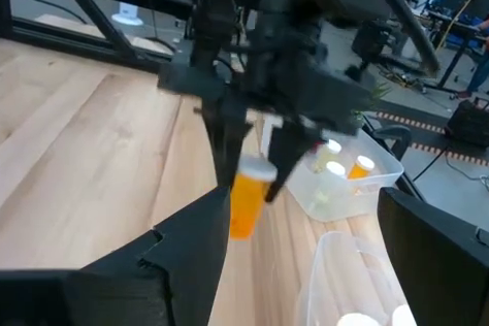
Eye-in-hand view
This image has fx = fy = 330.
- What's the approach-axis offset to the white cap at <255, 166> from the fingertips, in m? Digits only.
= 0.166
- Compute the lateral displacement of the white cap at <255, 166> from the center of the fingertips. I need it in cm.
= left: 3.1
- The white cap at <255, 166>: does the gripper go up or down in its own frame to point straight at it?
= down
